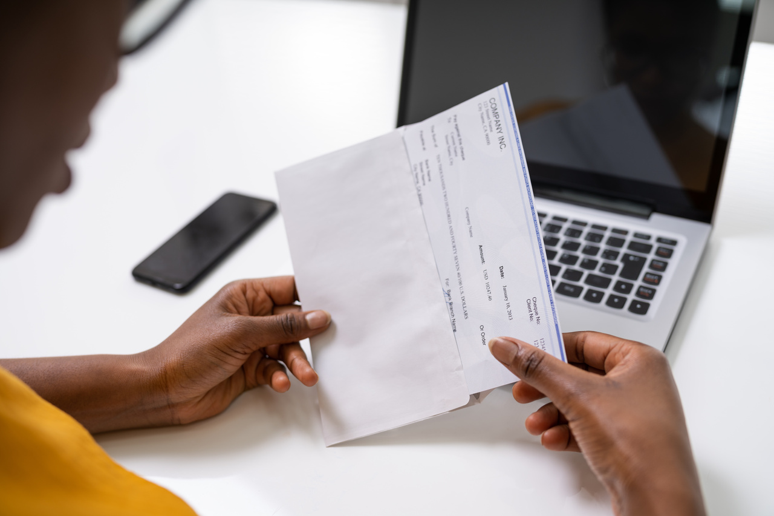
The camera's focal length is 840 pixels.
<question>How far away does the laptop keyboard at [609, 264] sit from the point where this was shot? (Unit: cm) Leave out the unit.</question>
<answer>69.8</answer>
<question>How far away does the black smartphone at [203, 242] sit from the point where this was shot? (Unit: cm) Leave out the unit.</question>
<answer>80.5</answer>
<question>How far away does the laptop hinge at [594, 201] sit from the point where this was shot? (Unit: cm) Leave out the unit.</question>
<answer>76.1</answer>
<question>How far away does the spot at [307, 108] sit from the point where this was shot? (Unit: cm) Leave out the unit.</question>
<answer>103.6</answer>
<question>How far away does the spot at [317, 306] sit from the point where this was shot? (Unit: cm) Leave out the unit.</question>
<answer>63.3</answer>
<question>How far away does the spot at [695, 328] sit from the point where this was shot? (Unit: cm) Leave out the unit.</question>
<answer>66.1</answer>
